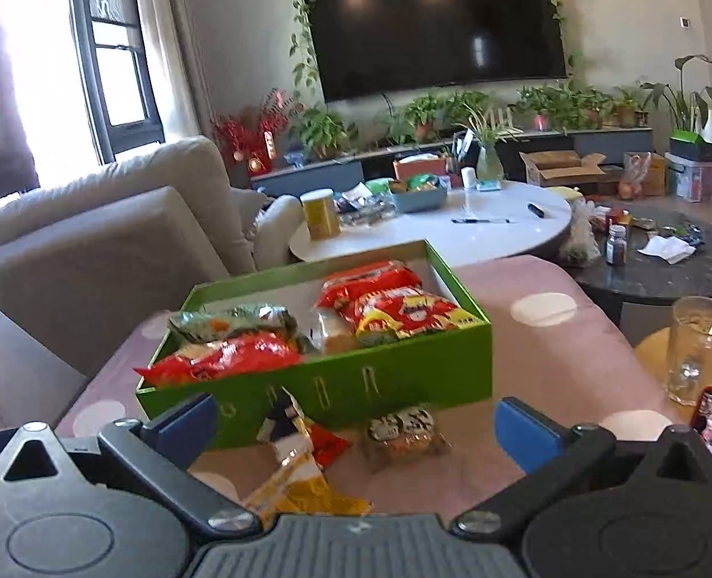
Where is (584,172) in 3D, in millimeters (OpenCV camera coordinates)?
(1229, -635, 1987)

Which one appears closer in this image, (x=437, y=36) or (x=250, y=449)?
(x=250, y=449)

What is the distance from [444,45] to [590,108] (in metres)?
0.967

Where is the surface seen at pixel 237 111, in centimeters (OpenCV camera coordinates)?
(-72.7, -109.7, 239.0)

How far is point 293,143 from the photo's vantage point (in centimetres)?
240.9

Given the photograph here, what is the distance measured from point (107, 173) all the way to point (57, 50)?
139.0cm

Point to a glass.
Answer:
(697, 345)

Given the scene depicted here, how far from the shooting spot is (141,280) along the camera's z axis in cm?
64.7

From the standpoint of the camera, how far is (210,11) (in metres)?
2.111

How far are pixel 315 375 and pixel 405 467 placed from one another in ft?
0.286

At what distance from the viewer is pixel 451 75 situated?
2.273 metres

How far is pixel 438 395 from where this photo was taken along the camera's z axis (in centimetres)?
30.1

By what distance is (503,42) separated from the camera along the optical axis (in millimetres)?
2158

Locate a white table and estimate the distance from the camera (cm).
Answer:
(466, 237), 89.5 cm

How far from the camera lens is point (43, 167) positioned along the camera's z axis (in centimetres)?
127.8

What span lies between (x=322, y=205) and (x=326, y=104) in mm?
1619

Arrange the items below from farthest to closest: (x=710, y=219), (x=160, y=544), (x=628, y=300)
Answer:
1. (x=710, y=219)
2. (x=628, y=300)
3. (x=160, y=544)

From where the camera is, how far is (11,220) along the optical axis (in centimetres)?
61.3

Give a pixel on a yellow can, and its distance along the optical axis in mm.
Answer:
[320, 214], 1041 mm

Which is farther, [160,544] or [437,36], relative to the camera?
[437,36]
